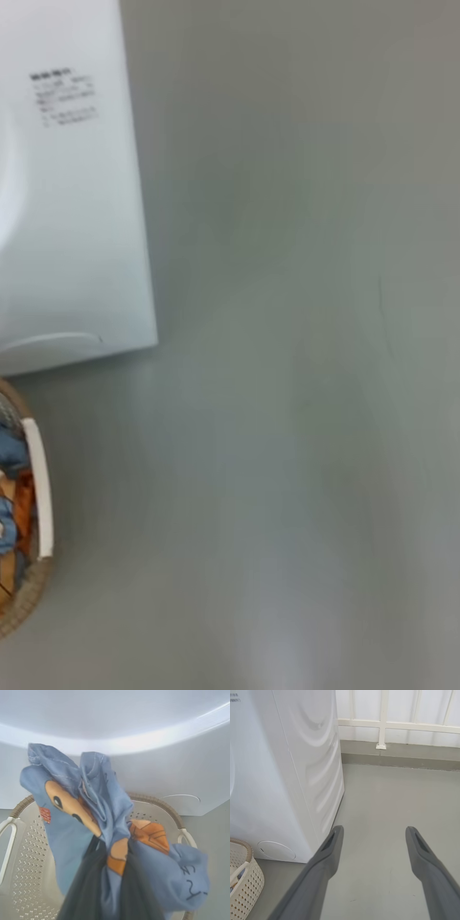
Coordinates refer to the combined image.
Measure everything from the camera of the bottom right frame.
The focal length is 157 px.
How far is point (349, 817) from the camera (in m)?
0.636
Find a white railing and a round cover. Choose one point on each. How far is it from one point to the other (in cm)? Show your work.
White railing: at (452, 730), depth ≈ 91.3 cm
Round cover: at (275, 850), depth ≈ 43.1 cm
Offset in the image plane ≈ 94.9 cm
Depth offset = 91.3 - 43.1 = 48.2 cm
Straight-line distance = √(offset in the image plane² + depth offset²) = √(94.9² + 48.2²) = 106.4 cm
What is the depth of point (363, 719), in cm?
95.7
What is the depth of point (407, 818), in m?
0.632
